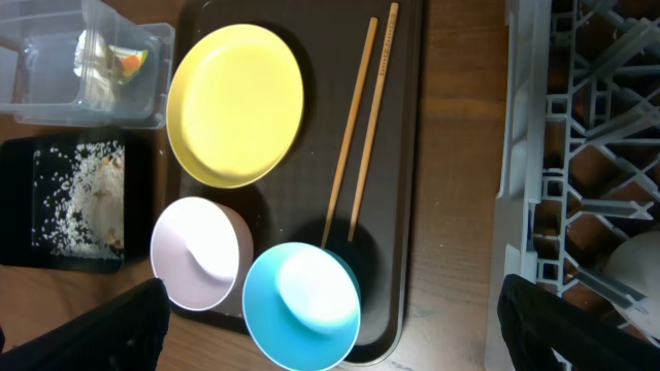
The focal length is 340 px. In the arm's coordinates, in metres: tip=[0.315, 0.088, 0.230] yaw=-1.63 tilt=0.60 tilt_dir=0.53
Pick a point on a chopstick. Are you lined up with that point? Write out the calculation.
Chopstick: pixel (384, 72)
Spot straight below the gripper: (417, 236)
Error right in the image ≈ -0.029 m
Error up in the image ≈ 0.159 m
Image right, in the arm's axes = (cos(yaw), sin(yaw)) = (cos(-1.63), sin(-1.63)) = (-0.059, -0.998)
Image up, in the arm's axes = (-sin(yaw), cos(yaw)) = (0.998, -0.059)
Move = error right * image right + error up * image up = -0.029 * (-0.059, -0.998) + 0.159 * (0.998, -0.059) = (0.160, 0.020) m
New position = tip + move = (0.315, 0.088) + (0.160, 0.020) = (0.475, 0.108) m
Distance to move = sqrt(0.160^2 + 0.020^2) = 0.161 m
Lined up (within 0.02 m)? 0.161 >= 0.02, so no
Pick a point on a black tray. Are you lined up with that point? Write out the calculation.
Black tray: pixel (281, 204)
Spot straight below the gripper: (417, 236)
Error right in the image ≈ -0.144 m
Error up in the image ≈ 0.030 m
Image right, in the arm's axes = (cos(yaw), sin(yaw)) = (cos(-1.63), sin(-1.63)) = (-0.059, -0.998)
Image up, in the arm's axes = (-sin(yaw), cos(yaw)) = (0.998, -0.059)
Move = error right * image right + error up * image up = -0.144 * (-0.059, -0.998) + 0.030 * (0.998, -0.059) = (0.038, 0.142) m
New position = tip + move = (0.315, 0.088) + (0.038, 0.142) = (0.353, 0.230) m
Distance to move = sqrt(0.038^2 + 0.142^2) = 0.147 m
Lined up (within 0.02 m)? 0.147 >= 0.02, so no
